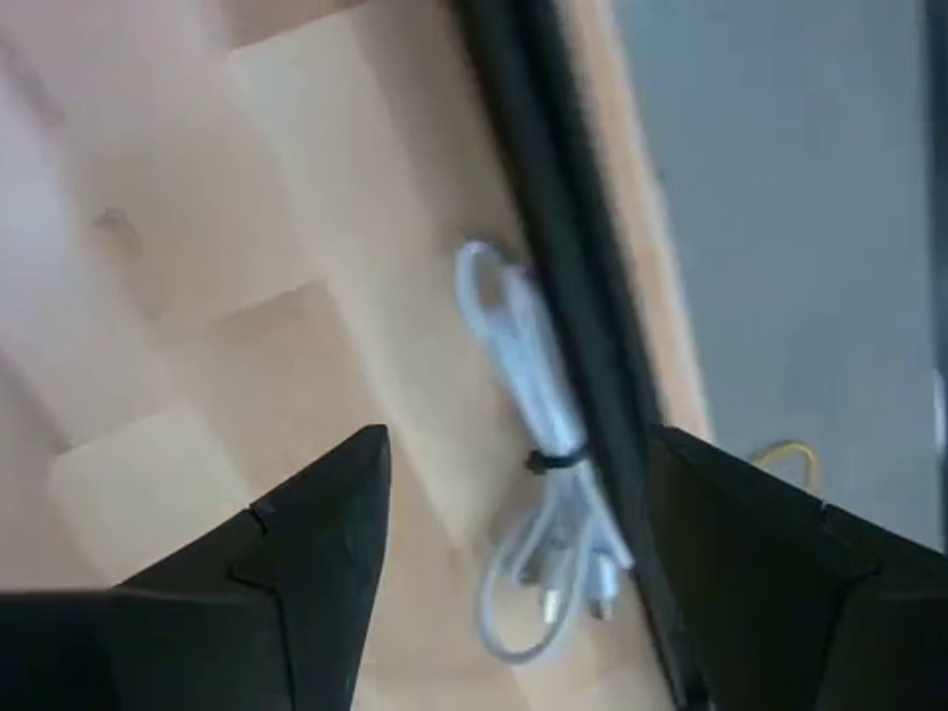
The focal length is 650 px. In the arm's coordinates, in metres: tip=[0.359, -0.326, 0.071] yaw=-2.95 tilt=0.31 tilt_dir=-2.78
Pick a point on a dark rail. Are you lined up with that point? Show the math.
Dark rail: pixel (562, 293)
Where the gripper would land: (423, 333)
Error right in the image ≈ 0.035 m
Error up in the image ≈ 0.013 m
Image right, in the arm's axes = (cos(yaw), sin(yaw)) = (cos(-2.95), sin(-2.95)) = (-0.982, -0.190)
Image up, in the arm's axes = (-sin(yaw), cos(yaw)) = (0.190, -0.982)
Move = error right × image right + error up × image up = 0.035 × (-0.982, -0.190) + 0.013 × (0.190, -0.982) = (-0.032, -0.019) m
Goal = tip + move = (0.359, -0.326) + (-0.032, -0.019) = (0.327, -0.345) m
Length of the move = √((-0.032)² + (-0.019)²) = 0.037 m
Lined up (within 0.02 m)? 0.037 ≥ 0.02, so no
